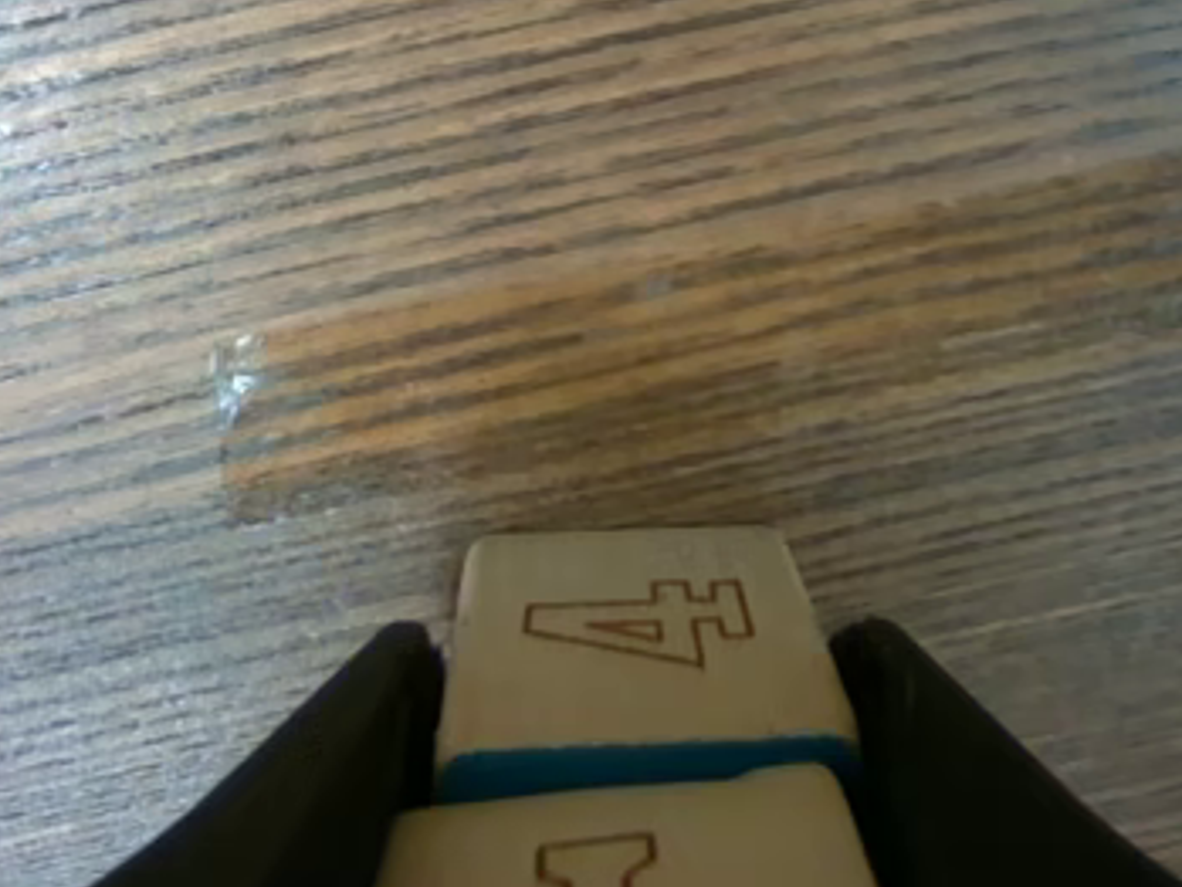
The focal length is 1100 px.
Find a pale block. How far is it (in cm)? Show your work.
Pixel: (750, 834)
Opposite edges: (394, 831), (855, 831)
Apparent span = 855 - 394 = 461 px
True span: about 3.0 cm
Distance from the camera = focal length * true span / apparent span = 1100 * 3.0 / 461 = 7.2 cm
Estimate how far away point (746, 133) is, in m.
0.10
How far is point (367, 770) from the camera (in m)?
0.07
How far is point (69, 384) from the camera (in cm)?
9.7
